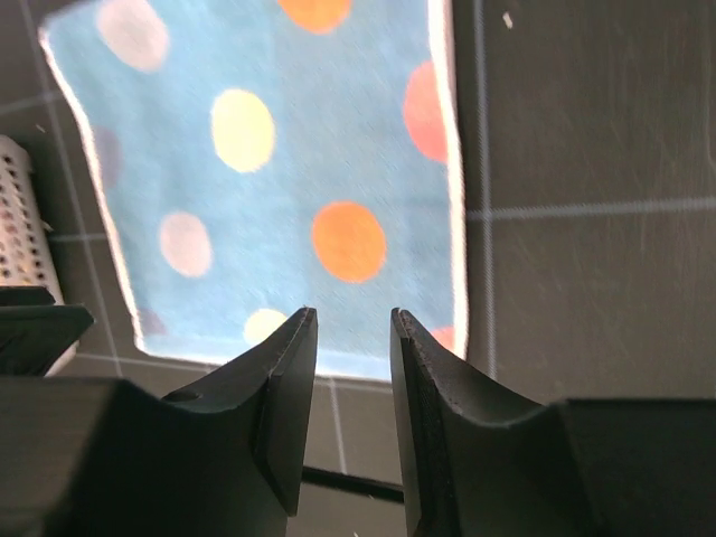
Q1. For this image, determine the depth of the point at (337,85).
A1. Seen from the camera, the point at (337,85) lies at a depth of 24 centimeters.

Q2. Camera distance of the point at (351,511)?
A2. The distance from the camera to the point at (351,511) is 31 centimeters.

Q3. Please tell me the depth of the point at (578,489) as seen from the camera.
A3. Along the camera's viewing axis, the point at (578,489) is 3 centimeters out.

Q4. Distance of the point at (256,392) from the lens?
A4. From where the picture was taken, the point at (256,392) is about 8 centimeters away.

